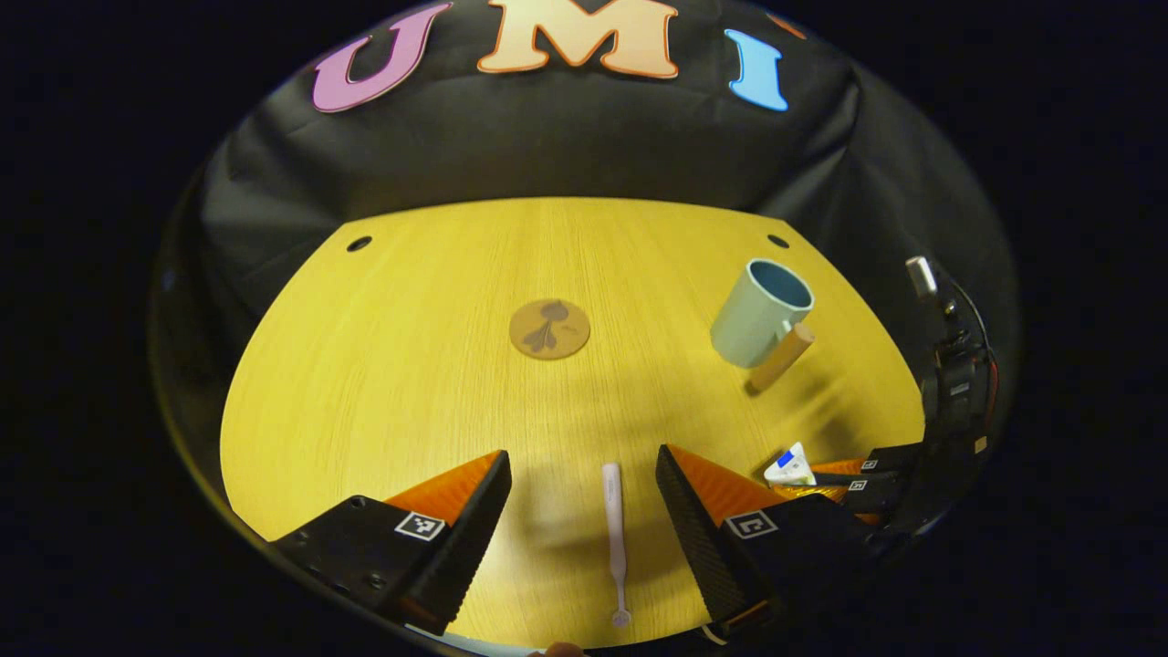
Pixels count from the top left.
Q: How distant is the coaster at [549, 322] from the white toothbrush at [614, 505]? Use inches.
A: approx. 8.6 inches
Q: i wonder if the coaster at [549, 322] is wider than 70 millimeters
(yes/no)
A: yes
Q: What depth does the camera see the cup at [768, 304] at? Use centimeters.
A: approx. 23.2 centimeters
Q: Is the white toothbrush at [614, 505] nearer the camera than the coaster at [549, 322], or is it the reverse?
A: the white toothbrush
